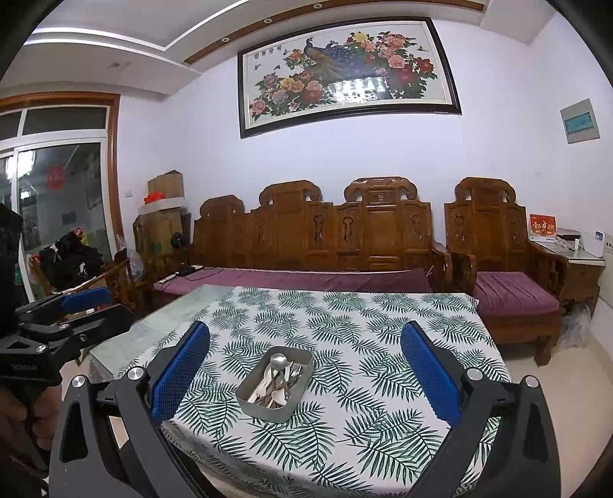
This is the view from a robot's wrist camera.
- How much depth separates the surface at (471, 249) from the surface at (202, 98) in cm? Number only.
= 54
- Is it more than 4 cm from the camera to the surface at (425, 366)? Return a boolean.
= True
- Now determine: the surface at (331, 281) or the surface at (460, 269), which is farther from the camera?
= surface at (331, 281)
